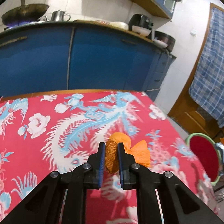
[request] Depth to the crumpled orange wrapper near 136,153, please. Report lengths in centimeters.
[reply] Close to 12.8 cm.
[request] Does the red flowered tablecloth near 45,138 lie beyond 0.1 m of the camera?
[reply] Yes
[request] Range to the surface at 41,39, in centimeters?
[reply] It's about 28.6 cm away.
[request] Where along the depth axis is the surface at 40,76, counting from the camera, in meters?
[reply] About 0.391 m from the camera.
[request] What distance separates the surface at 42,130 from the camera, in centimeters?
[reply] Somewhere near 18.9 cm.
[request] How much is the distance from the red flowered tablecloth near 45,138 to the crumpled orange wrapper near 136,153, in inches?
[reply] roughly 6.8 in
